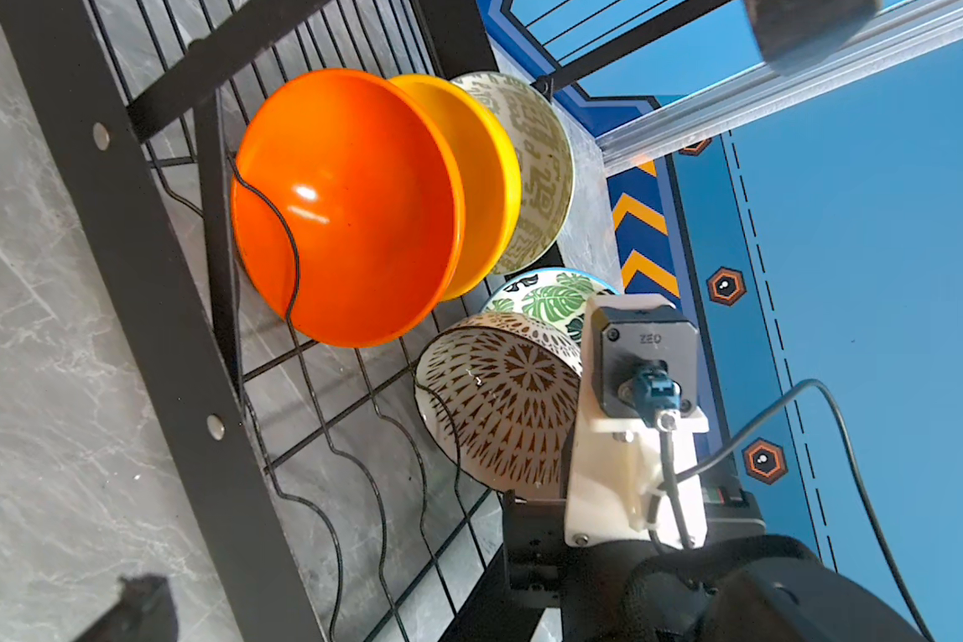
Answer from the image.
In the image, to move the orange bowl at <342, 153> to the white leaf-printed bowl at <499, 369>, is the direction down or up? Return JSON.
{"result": "down"}
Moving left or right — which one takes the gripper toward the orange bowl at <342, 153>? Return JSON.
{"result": "left"}
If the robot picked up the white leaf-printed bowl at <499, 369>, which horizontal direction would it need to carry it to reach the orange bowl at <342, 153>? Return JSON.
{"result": "left"}
